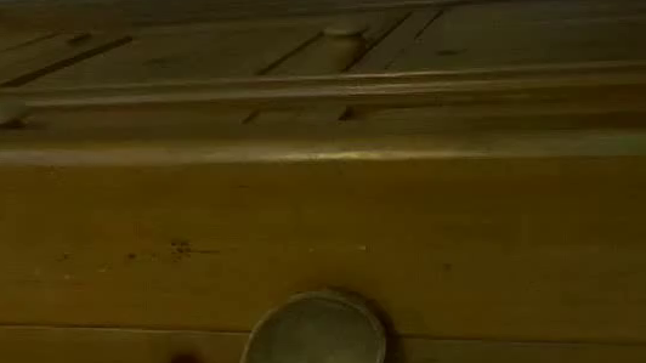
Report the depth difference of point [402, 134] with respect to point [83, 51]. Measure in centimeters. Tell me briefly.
My estimate is -60.2 cm.
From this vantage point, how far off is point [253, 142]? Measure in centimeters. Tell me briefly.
Depth: 36.8 cm.
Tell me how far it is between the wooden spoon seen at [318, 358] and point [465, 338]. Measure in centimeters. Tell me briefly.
Somewhere around 6.5 cm.
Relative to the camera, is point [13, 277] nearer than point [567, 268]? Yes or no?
no
